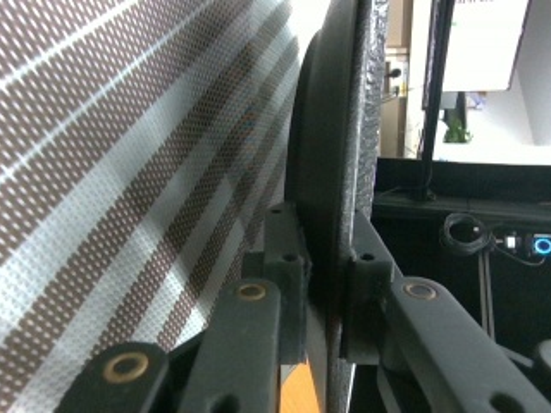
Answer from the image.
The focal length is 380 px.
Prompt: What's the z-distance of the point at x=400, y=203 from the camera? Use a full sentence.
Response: From the viewpoint of this photo, the point at x=400, y=203 is 1531 mm away.

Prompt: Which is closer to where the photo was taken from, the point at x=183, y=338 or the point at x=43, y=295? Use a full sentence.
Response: Out of the point at x=183, y=338 and the point at x=43, y=295, closest to the camera is the point at x=43, y=295.

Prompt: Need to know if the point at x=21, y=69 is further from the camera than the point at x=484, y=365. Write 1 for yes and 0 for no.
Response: 1

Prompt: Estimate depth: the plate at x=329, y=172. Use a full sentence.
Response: The plate at x=329, y=172 sits 84 mm from the camera.

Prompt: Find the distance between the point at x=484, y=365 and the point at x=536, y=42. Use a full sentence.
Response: Measured point to point, the point at x=484, y=365 and the point at x=536, y=42 are 4450 mm apart.

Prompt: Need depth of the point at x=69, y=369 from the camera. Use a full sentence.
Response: Seen from the camera, the point at x=69, y=369 lies at a depth of 94 mm.

